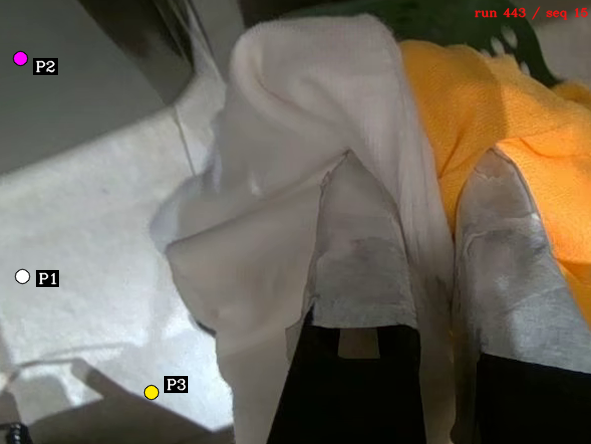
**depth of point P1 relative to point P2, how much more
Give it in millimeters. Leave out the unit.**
290

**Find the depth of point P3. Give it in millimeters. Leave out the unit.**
846

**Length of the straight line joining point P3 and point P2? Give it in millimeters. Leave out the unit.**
451

